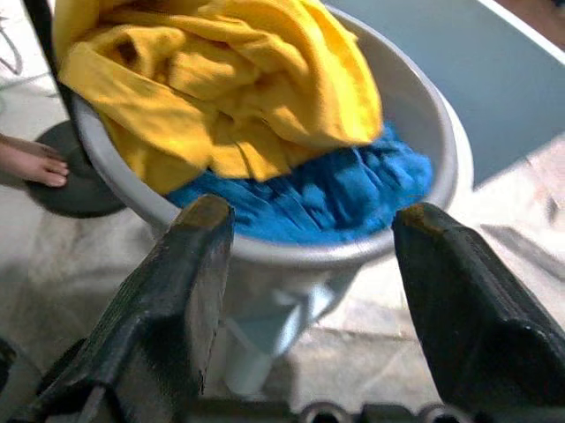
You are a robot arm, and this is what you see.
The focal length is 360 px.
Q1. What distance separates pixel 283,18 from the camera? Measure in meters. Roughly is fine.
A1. 0.26

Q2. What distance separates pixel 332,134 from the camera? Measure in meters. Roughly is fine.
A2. 0.28

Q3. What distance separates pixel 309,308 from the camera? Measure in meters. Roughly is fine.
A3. 0.55

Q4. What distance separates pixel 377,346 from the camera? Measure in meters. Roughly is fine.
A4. 0.82

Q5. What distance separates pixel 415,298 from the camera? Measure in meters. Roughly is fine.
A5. 0.09

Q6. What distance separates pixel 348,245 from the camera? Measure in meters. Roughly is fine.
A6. 0.23

